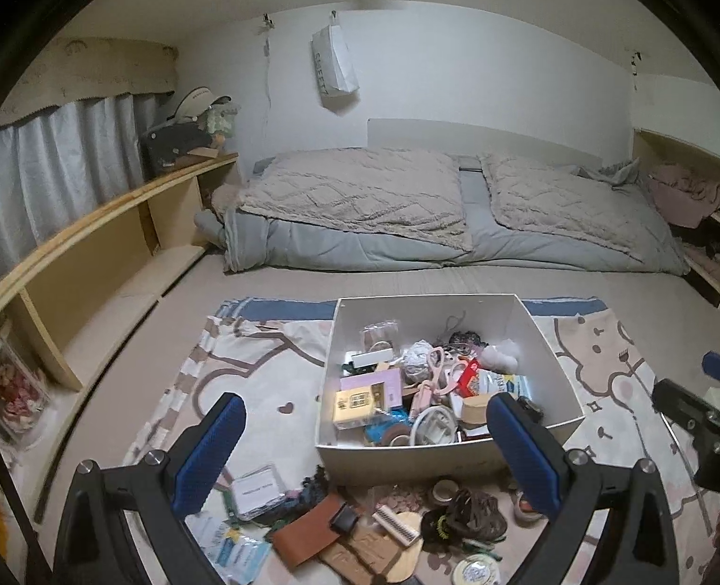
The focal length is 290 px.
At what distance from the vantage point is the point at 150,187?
1.913ft

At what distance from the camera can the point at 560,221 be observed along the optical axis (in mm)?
765

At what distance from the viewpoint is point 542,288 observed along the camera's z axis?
0.68 meters

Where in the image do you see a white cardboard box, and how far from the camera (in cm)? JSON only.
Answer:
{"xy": [403, 455], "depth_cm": 24.6}

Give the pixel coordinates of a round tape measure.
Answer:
(477,571)

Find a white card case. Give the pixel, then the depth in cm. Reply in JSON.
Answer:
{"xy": [258, 491], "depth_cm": 26.7}

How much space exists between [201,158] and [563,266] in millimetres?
1310

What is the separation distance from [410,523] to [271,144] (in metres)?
1.26

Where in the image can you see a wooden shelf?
(106, 254)

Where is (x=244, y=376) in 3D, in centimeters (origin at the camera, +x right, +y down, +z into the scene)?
(-20.0, 14.2, 45.8)

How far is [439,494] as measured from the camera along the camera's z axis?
0.867ft

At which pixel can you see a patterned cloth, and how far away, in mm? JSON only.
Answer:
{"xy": [272, 362], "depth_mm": 491}

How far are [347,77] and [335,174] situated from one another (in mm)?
410

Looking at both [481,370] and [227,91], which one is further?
[227,91]

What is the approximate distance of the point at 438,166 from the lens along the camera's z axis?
0.92 metres

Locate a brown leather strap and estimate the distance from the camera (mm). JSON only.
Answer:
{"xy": [303, 532], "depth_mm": 219}

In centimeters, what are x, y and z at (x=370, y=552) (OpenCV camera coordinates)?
(0.9, 26.3, 20.5)

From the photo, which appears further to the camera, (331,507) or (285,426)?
(285,426)

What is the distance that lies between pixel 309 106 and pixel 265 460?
45.85 inches

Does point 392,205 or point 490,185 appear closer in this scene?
point 392,205

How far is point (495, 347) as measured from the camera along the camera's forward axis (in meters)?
0.45

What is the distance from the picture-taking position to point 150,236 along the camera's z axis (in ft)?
2.88

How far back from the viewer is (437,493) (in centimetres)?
26.5
